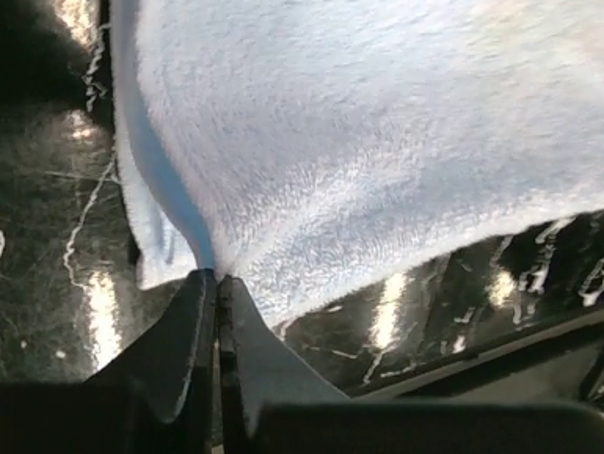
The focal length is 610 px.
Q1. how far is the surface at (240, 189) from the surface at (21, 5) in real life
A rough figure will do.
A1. 8 centimetres.

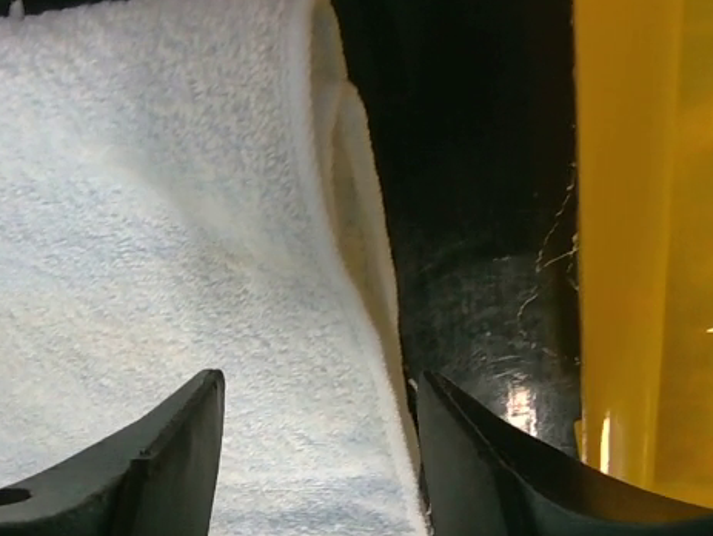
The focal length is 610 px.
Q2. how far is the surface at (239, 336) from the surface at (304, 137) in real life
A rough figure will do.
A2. 7 centimetres.

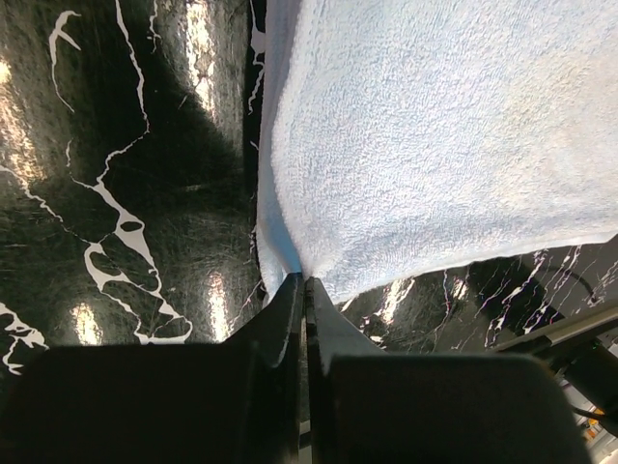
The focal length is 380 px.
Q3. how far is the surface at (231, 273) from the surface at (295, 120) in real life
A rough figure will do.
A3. 8 centimetres.

